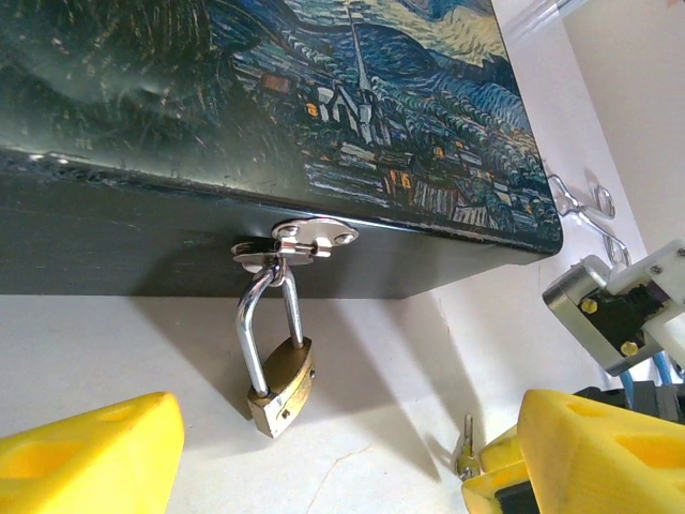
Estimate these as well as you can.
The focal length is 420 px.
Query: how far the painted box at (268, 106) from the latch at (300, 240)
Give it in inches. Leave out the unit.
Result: 1.2
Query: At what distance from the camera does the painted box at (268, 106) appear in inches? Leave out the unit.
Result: 3.7
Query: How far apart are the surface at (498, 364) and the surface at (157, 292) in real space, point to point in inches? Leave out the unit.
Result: 8.1
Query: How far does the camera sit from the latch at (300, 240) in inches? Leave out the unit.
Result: 4.0
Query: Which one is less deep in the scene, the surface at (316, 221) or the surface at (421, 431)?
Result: surface at (316, 221)
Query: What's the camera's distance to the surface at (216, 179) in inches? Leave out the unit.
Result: 3.1
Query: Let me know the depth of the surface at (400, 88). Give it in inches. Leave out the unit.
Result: 5.1
